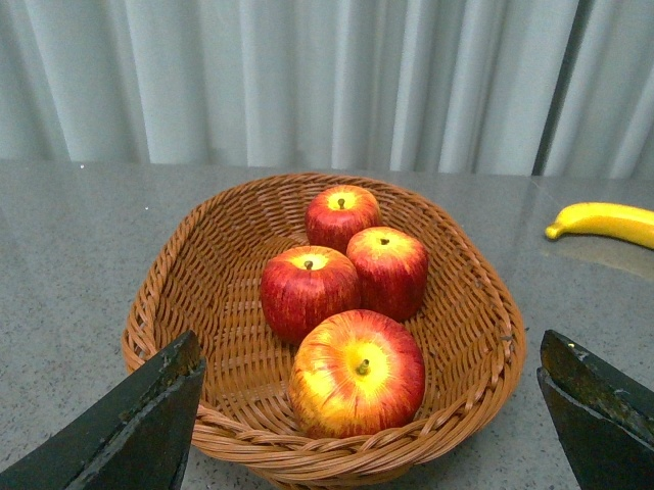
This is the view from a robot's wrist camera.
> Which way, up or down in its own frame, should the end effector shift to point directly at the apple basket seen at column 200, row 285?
down
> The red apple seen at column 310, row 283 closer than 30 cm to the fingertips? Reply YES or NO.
YES
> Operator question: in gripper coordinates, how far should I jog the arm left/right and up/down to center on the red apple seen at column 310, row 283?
left by 1.9 cm / down by 7.9 cm
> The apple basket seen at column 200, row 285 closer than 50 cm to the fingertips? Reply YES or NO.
YES
